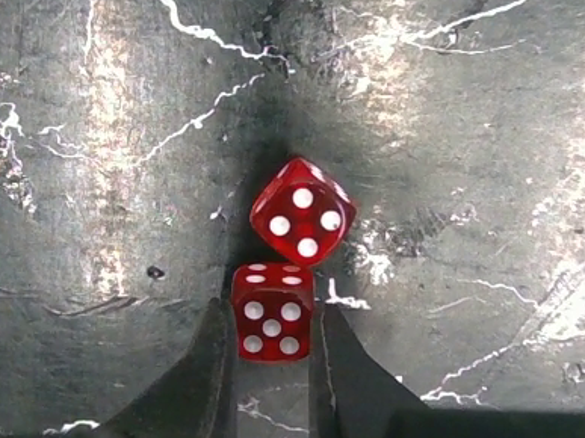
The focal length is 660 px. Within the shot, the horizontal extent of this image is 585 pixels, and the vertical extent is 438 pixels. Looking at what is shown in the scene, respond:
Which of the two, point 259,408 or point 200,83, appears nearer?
point 200,83

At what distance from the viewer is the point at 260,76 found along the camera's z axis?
0.15m

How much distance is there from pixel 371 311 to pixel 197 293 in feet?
0.14

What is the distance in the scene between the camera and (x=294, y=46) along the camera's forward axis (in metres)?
0.14

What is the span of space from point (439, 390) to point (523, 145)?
0.07 meters

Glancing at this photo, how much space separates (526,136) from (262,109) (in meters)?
0.06

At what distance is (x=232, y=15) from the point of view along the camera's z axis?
0.14m

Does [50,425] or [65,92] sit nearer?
[65,92]

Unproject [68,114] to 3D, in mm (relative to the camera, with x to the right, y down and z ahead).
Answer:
(-50, -23, 146)

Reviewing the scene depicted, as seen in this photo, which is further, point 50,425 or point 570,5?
point 50,425

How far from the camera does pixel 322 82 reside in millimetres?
146

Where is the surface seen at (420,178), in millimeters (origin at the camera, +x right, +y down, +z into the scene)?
(30, -9, 153)

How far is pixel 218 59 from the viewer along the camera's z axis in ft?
0.47

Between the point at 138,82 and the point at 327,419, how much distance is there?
92 mm

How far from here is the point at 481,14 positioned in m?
0.14

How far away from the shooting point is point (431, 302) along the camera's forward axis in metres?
0.16

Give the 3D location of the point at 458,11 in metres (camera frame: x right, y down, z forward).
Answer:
(0.036, -0.045, 0.143)

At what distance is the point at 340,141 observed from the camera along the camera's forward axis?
0.493ft

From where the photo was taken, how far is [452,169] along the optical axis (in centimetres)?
15.3

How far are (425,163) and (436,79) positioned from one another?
0.02 m
